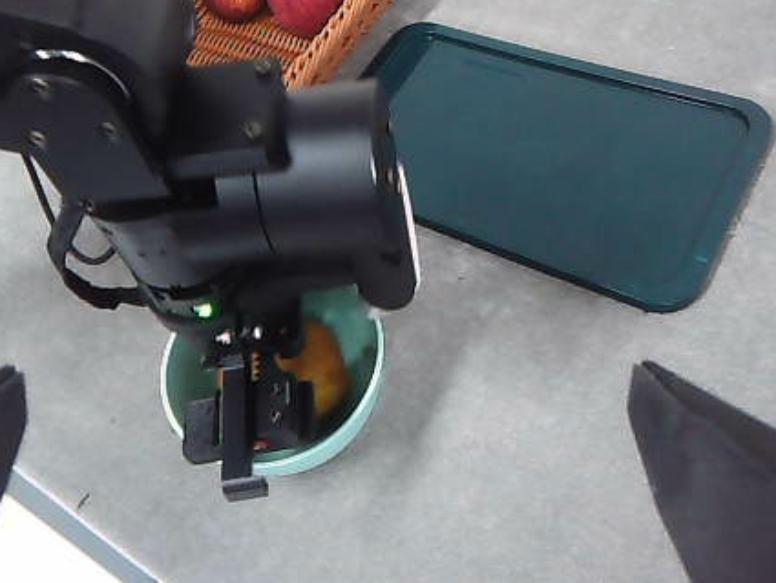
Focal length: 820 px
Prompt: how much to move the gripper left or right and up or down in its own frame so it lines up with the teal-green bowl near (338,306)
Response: Right 1 centimetre, down 15 centimetres.

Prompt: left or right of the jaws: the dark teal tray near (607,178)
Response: Right.

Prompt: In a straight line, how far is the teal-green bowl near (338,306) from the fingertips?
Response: 33 centimetres.

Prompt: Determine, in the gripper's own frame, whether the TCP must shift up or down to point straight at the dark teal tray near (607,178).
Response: Move the gripper down.

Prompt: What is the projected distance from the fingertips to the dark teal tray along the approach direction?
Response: 37 centimetres.

